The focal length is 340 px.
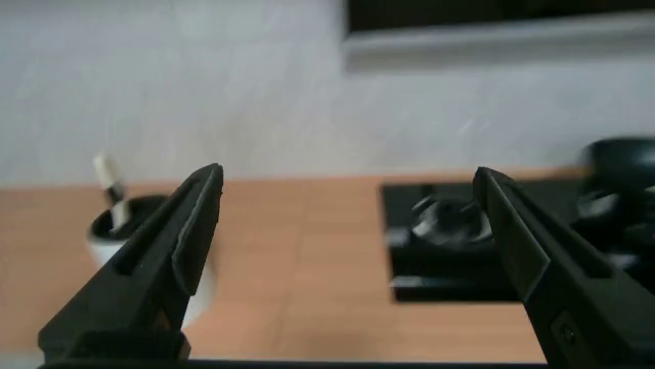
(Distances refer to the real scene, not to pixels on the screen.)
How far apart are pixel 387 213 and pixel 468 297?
0.935ft

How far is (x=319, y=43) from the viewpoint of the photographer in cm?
84.7

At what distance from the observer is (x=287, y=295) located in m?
0.617

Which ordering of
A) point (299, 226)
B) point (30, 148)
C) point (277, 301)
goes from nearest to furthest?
point (277, 301), point (299, 226), point (30, 148)

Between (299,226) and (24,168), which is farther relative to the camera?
(24,168)

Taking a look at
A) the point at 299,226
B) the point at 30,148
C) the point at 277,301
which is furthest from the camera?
the point at 30,148

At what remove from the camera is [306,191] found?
946 mm

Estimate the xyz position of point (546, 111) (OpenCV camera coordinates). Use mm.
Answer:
(602, -201, 903)

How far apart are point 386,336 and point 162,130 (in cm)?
86.6

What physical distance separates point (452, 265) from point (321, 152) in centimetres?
51.2

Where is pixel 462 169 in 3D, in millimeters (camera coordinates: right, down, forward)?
(406, -44, 990)

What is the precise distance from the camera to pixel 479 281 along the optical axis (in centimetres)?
61.0

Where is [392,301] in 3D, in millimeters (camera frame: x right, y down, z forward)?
(118, 207, 587)

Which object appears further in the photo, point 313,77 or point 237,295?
point 313,77

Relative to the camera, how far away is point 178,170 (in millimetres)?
1082

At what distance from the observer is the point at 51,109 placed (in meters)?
1.002

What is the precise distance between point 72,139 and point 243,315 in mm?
891

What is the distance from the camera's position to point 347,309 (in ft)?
1.906

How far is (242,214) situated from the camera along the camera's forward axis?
2.810ft

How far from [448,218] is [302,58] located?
54.3cm

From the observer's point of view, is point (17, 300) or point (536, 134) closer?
point (17, 300)

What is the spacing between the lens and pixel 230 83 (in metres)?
0.916

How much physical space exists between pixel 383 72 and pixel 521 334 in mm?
657
